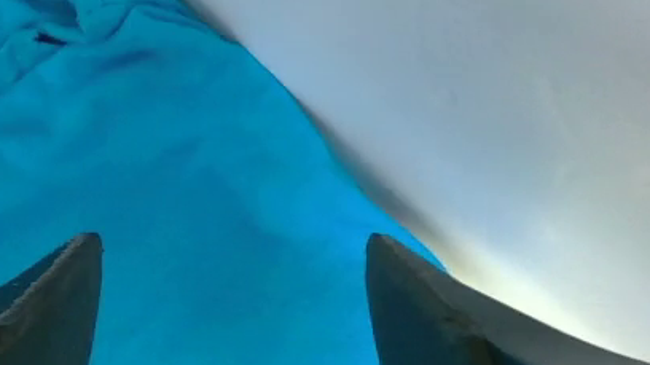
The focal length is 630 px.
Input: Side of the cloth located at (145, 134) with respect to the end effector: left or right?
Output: left
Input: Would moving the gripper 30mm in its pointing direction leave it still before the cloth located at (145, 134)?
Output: yes
